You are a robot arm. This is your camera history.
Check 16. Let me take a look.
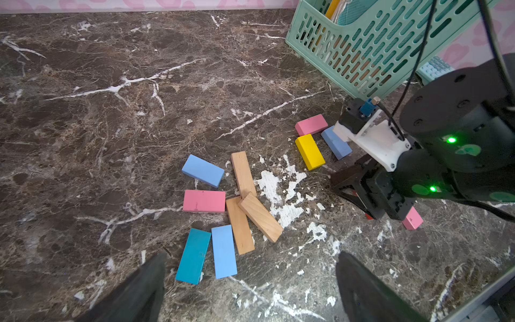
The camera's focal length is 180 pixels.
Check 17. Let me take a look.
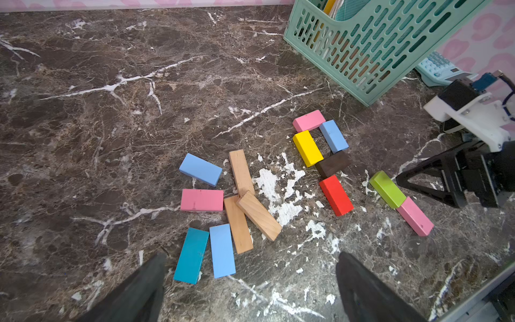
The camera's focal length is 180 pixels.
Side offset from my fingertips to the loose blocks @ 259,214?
Right by 11 millimeters
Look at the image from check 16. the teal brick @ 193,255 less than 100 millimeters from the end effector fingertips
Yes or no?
No
